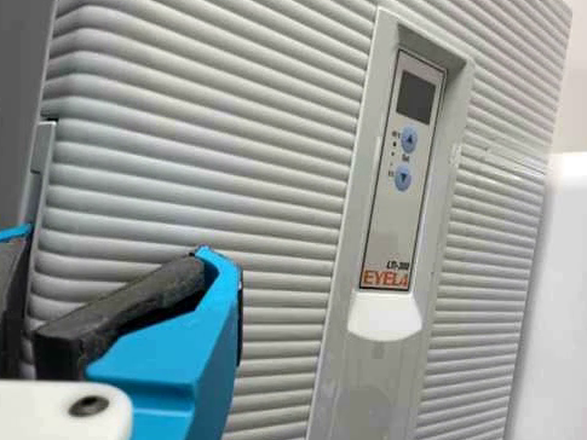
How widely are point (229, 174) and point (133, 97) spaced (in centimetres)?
4.4

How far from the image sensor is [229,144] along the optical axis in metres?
0.194

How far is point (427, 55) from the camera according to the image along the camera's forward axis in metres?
0.261

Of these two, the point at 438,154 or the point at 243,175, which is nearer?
the point at 243,175

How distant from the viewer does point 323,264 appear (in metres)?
0.234

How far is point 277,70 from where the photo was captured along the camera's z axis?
7.99 inches

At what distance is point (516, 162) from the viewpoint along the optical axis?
328 millimetres

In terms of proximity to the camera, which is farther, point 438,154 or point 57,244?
point 438,154

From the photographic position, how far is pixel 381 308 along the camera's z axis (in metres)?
0.260

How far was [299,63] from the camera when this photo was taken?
209 mm

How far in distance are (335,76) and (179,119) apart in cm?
7.4

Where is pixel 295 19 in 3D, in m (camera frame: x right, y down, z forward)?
(0.001, -0.075, 0.205)

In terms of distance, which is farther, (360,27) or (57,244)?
(360,27)

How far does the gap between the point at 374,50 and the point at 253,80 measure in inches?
2.59

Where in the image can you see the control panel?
(406, 166)

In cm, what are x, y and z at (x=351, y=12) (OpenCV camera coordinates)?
(2.4, -8.5, 22.3)

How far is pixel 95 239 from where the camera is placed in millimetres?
165

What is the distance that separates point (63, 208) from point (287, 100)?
3.61 inches
